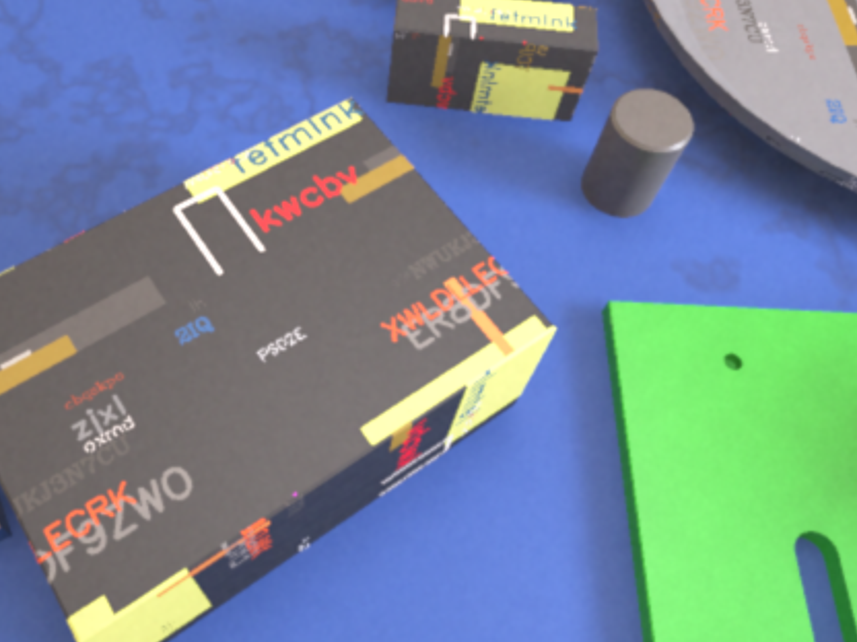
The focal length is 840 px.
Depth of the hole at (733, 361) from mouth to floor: 0.5 centimetres
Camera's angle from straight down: 28 deg
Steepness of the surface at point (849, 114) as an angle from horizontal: 0 deg
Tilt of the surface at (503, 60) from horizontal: 90 deg
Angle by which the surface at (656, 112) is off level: 0 deg
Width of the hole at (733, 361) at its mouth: 0.6 centimetres
